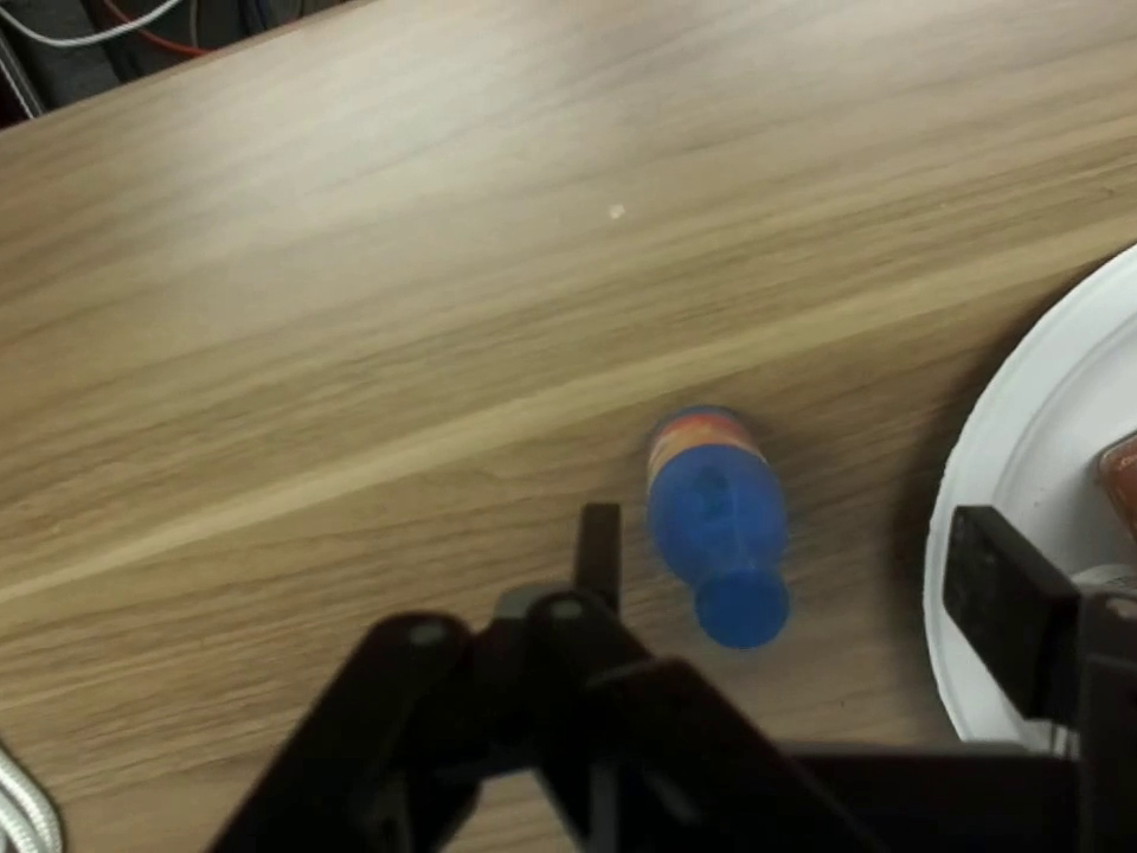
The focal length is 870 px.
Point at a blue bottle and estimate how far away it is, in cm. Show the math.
Position in the image: (717, 519)
Edges: (649, 529), (785, 526)
Apparent span = √((785 − 649)² + (529 − 526)²) = 136 px
Physical span ≈ 3.0 cm
Distance from the camera = focal length × physical span / apparent span = 870 × 3.0 / 136 = 19.2 cm
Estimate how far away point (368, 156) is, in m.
0.245
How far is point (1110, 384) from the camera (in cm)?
25.1
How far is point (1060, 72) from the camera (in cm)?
23.5
